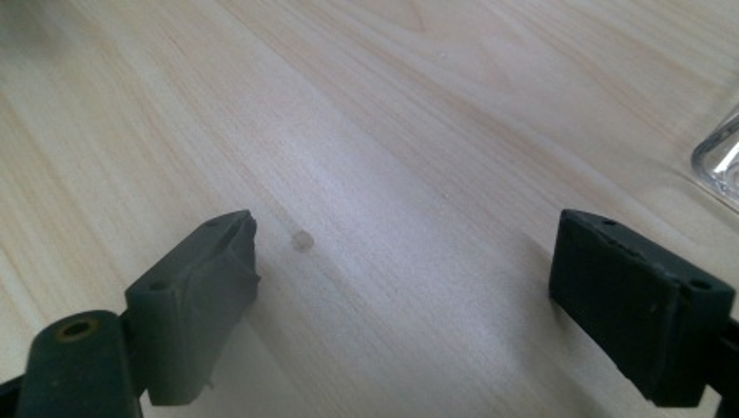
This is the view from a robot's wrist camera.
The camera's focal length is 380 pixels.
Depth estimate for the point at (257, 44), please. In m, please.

0.144

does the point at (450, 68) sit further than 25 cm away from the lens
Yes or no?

no

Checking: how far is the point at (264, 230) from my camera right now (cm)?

11.0

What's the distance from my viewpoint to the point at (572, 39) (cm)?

14.2

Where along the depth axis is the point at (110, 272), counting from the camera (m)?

0.105

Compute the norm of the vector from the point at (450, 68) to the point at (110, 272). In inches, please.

5.0

